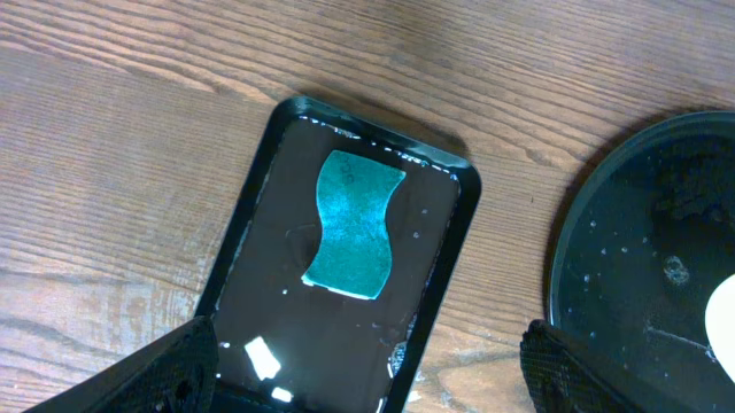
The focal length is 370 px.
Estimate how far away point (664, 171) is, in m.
0.364
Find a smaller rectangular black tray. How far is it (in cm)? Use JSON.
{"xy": [247, 231], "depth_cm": 32.9}
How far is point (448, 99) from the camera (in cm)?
35.4
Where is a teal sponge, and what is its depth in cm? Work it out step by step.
Pixel: (355, 224)
Edges: (343, 294), (364, 157)
Size in pixels = sqrt((364 - 343)^2 + (294 - 157)^2) = 139 px
Actual size ≈ 11.6 cm
Distance from the camera = focal length * actual size / size in pixels = 370 * 11.6 / 139 = 30.9 cm
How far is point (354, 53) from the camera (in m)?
0.347
